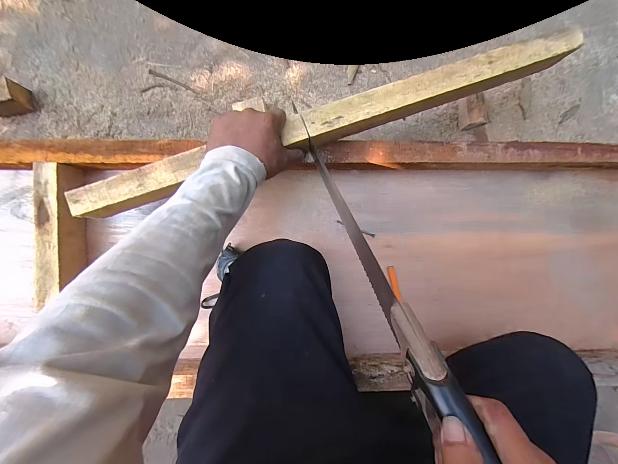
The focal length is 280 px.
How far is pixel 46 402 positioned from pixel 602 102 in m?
0.91

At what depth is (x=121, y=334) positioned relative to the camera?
0.618ft

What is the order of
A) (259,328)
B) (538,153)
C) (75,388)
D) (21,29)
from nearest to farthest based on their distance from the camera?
(75,388) < (259,328) < (538,153) < (21,29)

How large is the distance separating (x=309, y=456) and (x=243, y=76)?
61.1 cm

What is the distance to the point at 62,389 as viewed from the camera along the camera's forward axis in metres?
0.14

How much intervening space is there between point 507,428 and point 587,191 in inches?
21.07

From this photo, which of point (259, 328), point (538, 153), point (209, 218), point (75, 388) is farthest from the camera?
point (538, 153)

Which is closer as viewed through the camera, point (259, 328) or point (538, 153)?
point (259, 328)

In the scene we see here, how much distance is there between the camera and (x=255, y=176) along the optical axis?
0.34 meters

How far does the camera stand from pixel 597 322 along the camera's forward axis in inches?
20.42

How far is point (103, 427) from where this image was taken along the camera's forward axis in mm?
144

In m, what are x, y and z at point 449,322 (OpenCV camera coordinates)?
(0.257, 0.166, 0.509)

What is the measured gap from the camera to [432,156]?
450 mm

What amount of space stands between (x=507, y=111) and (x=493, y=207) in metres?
0.21

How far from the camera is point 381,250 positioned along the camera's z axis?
19.98 inches

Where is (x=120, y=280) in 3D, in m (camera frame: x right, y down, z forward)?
(-0.135, 0.035, 0.199)

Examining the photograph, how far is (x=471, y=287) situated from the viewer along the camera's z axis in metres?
0.51

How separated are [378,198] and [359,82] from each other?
9.48 inches

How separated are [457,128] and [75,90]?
0.74 m

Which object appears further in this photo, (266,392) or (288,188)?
(288,188)

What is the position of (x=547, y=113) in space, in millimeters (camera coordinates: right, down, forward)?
(484, -240, 566)

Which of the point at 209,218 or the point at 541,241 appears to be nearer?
the point at 209,218

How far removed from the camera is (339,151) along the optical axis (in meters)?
0.44
